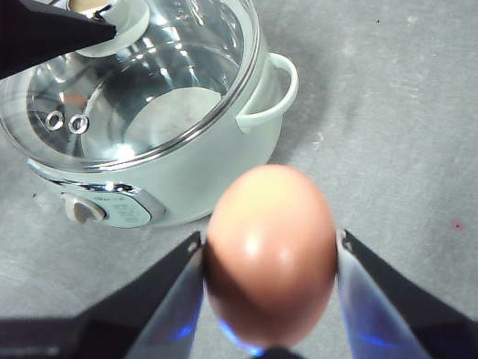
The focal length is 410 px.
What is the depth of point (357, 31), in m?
0.52
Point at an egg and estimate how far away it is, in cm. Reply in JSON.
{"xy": [270, 246], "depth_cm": 10.9}
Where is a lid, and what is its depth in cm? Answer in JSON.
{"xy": [115, 104], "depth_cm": 46.5}
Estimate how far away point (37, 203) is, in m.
0.47
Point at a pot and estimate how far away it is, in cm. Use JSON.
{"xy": [139, 123], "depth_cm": 47.5}
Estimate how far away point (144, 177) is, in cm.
31.2
